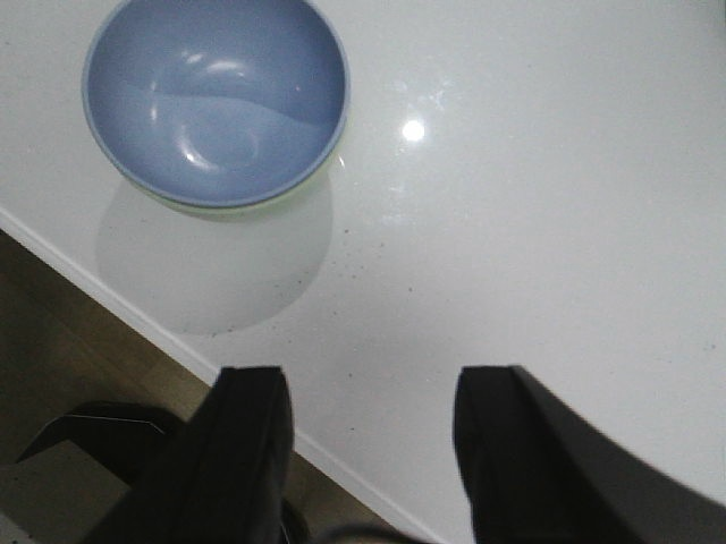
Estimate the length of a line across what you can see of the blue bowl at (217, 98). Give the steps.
Actual size ≈ 13.2 cm
Opposite edges: (84, 104), (344, 104)
Size in the image = 344 - 84 = 260 px
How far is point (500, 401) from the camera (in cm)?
9.8
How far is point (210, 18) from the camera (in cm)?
32.7
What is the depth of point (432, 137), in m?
0.369
